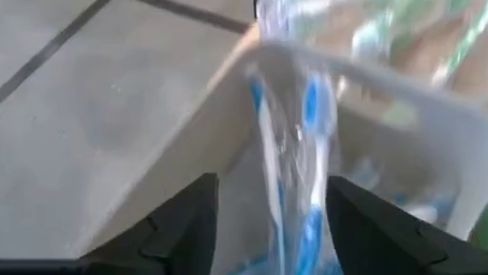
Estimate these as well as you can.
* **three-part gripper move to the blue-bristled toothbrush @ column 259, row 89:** left: 0.002 meters, up: 0.014 meters and forward: 0.091 meters
